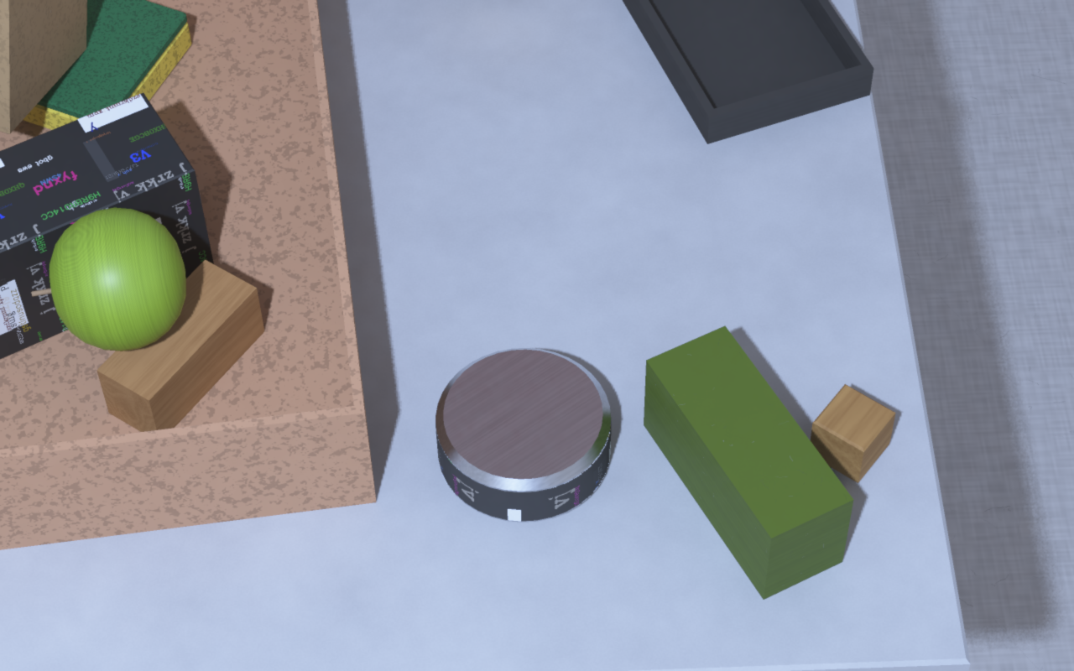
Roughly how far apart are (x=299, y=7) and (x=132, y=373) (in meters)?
0.30

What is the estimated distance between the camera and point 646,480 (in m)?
1.09

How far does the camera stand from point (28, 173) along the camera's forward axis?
1.11 metres

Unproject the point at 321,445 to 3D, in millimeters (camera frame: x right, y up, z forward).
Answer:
(-101, -52, 1044)

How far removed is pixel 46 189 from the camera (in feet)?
3.64

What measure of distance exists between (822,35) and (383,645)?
0.46 meters

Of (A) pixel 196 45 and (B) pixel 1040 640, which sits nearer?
(A) pixel 196 45

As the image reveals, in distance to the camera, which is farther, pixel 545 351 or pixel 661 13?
pixel 661 13

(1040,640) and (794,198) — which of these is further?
(1040,640)

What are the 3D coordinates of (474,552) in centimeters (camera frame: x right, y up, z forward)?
(-3.0, -10.4, 106.9)

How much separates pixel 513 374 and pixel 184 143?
0.861ft

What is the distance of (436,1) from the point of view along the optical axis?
4.264 feet

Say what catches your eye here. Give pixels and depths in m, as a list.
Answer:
- can (523,434): 1.068 m
- cube (852,432): 1.073 m

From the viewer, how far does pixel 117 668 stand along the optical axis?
1.03m

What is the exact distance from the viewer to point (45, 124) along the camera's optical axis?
4.047 ft

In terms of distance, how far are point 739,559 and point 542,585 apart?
0.09m

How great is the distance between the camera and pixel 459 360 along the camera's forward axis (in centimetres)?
114.0

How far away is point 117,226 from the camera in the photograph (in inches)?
41.62
